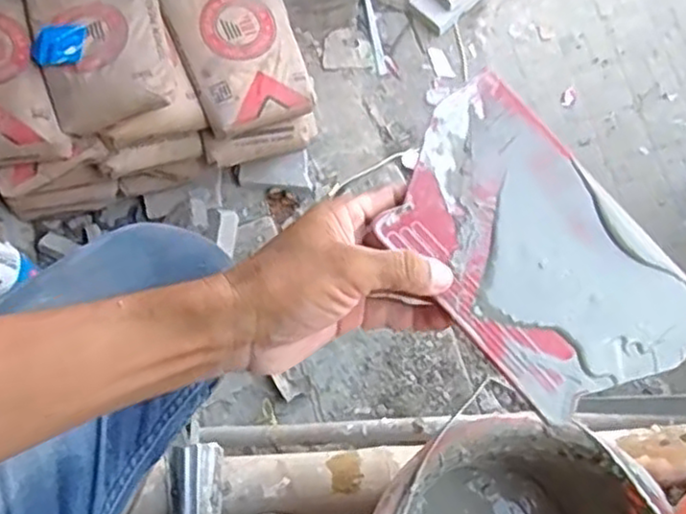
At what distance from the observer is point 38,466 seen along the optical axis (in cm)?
43.3

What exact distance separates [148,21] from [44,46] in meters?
0.309

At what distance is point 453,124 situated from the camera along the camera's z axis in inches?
17.61

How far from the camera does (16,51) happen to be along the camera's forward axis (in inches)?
84.68

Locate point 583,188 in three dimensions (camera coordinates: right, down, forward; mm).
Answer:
(154, -44, 451)

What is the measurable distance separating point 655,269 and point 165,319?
0.992 feet

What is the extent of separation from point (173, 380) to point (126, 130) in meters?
1.999

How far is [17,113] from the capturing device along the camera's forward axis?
7.073 ft

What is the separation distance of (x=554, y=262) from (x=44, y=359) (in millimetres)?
293

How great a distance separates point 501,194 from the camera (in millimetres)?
440

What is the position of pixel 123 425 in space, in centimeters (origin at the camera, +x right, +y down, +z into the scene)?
(-14.0, 10.7, 46.0)

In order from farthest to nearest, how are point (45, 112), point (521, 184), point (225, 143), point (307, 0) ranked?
point (307, 0)
point (225, 143)
point (45, 112)
point (521, 184)

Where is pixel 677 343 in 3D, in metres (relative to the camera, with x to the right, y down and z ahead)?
(0.209, 0.054, 0.438)

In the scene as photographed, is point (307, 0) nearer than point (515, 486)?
No

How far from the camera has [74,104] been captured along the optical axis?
2150 millimetres

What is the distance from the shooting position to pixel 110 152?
2.298 m

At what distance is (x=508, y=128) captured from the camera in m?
0.455

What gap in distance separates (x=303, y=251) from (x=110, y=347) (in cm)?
11.0

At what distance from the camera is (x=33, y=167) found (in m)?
2.226

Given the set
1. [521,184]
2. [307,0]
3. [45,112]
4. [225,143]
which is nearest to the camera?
[521,184]

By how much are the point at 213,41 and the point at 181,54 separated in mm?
126

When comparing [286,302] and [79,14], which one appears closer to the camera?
[286,302]

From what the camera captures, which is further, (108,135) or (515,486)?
(108,135)
